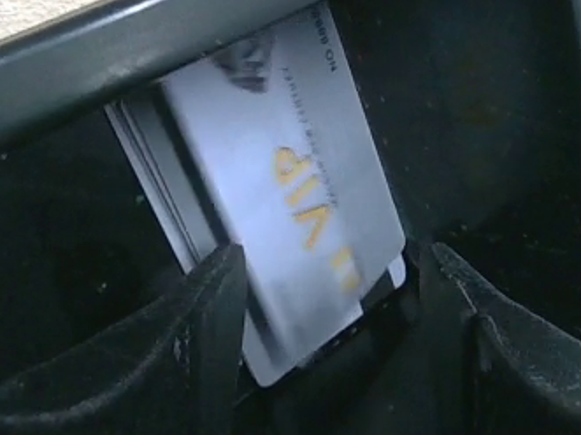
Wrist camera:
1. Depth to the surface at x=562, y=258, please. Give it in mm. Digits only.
149
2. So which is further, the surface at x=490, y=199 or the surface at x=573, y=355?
surface at x=490, y=199
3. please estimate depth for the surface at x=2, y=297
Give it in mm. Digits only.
146
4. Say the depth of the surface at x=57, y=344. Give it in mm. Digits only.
154
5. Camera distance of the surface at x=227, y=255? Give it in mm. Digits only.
138
